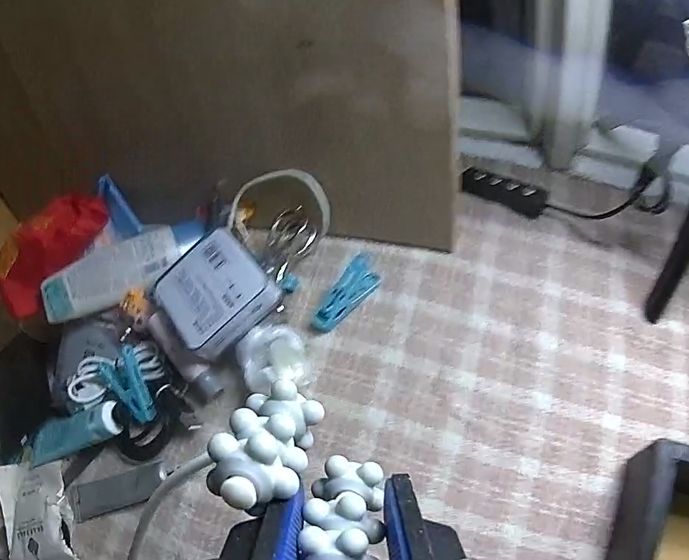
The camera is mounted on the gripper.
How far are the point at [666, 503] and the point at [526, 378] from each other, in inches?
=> Around 5.0 in.
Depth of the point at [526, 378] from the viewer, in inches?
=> Around 10.9 in.
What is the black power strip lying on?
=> It's lying on the floor, just to the right of the brown panel.
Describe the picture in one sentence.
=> A gripper camera looks down at a checked floor with a messy pile of small items, including bottles, cables and clothespins, in front of a brown panel, with a black power strip off to the right.
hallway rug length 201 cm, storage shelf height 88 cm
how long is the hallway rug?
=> The hallway rug is 201 cm long.
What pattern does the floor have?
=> It has a checked pattern in pale and brownish-pink tones.
